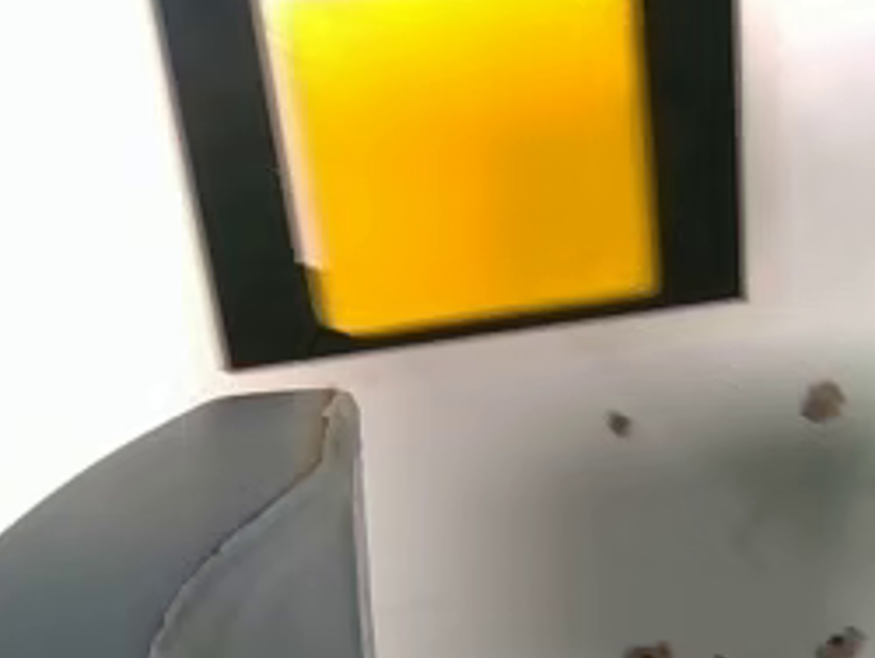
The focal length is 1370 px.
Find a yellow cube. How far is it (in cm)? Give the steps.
Pixel: (463, 89)
Opposite edges: (294, 152), (645, 106)
Size in pixels = √((645 - 294)² + (152 - 106)²) = 354 px
True size ≈ 4.1 cm
Distance from the camera = focal length × true size / size in pixels = 1370 × 4.1 / 354 = 15.9 cm
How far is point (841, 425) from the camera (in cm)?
26.2
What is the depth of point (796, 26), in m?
0.229
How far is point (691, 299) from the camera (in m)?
0.251
